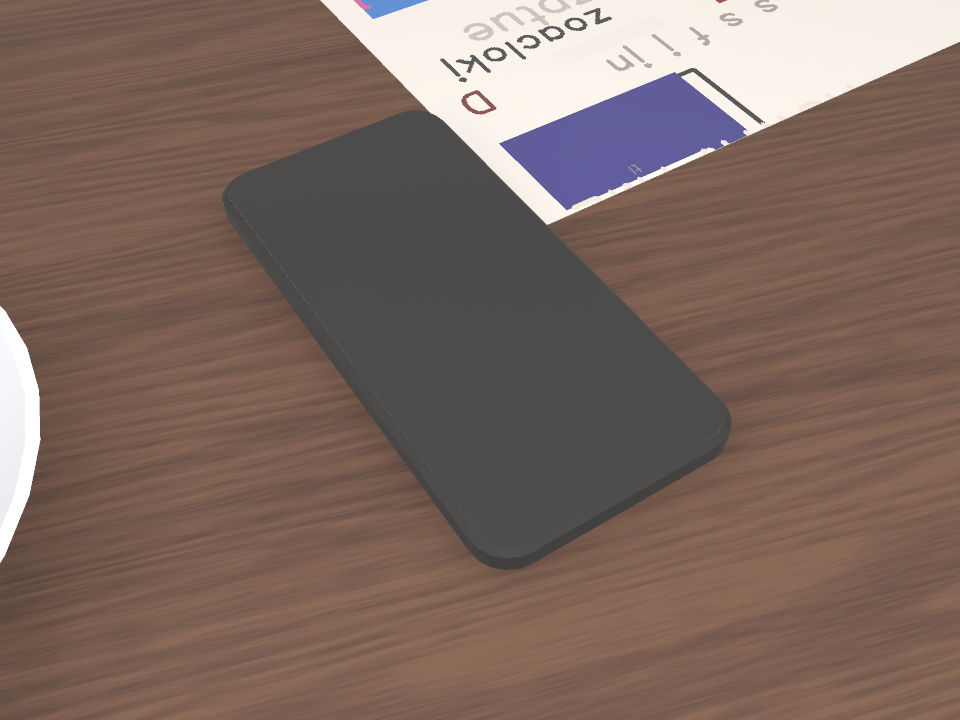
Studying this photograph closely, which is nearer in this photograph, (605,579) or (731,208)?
(605,579)

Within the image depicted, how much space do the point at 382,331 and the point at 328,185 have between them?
2.26 inches

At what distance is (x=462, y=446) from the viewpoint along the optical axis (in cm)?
25.1

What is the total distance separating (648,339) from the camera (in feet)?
0.893

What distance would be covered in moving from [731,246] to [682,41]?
9.7 centimetres

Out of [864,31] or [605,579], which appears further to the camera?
[864,31]

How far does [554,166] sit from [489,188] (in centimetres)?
2.8

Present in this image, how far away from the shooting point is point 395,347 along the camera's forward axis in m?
0.271

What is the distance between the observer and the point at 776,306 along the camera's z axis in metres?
0.290

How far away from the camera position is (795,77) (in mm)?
355

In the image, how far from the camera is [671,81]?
0.354m

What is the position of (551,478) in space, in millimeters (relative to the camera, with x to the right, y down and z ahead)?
(16, 26, 246)

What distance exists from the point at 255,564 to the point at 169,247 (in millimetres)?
105

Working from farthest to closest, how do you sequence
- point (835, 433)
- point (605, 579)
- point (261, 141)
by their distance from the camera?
1. point (261, 141)
2. point (835, 433)
3. point (605, 579)

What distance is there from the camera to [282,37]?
1.216ft

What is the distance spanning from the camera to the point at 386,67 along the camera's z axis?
35.9 centimetres

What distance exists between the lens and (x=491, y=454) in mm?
250

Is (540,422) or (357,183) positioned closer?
(540,422)

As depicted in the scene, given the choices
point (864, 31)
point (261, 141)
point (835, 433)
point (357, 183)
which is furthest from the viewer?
point (864, 31)

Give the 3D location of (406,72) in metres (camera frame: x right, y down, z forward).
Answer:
(-0.024, -0.092, 0.357)

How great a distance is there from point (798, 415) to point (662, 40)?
15.7 cm

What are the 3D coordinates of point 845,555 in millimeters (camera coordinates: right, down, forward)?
(80, 43, 242)
